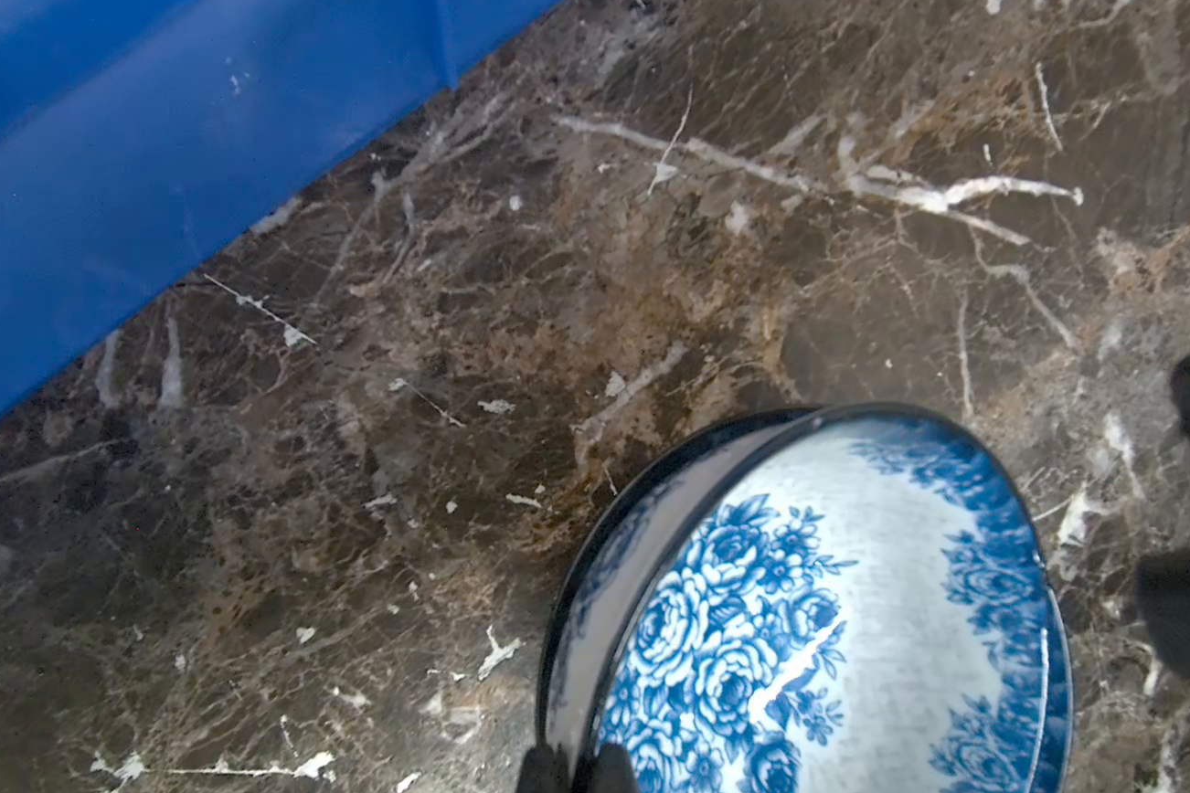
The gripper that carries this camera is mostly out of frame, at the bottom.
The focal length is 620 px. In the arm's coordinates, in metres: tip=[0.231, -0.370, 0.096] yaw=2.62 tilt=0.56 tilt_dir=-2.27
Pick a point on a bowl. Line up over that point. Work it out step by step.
Bowl: pixel (794, 647)
Going straight down, the gripper lands at: (532, 649)
Offset right in the picture ≈ 0.061 m
Offset up in the picture ≈ 0.007 m
Picture right, in the arm's axes = (cos(yaw), sin(yaw)) = (cos(2.62), sin(2.62)) = (-0.867, 0.498)
Picture up, in the arm's axes = (-sin(yaw), cos(yaw)) = (-0.498, -0.867)
Move = offset right × picture right + offset up × picture up = 0.061 × (-0.867, 0.498) + 0.007 × (-0.498, -0.867) = (-0.056, 0.024) m
Target = tip + move = (0.231, -0.370) + (-0.056, 0.024) = (0.175, -0.346) m
Length of the move = √((-0.056)² + 0.024²) = 0.061 m
Lined up before moving (within 0.02 m)? 0.061 ≥ 0.02, so no
